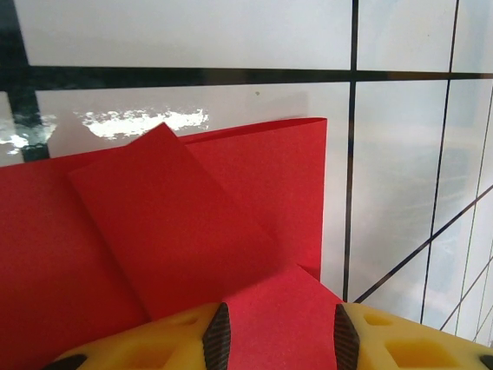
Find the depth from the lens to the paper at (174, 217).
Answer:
7.6 cm
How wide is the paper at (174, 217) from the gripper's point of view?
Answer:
2.8 cm
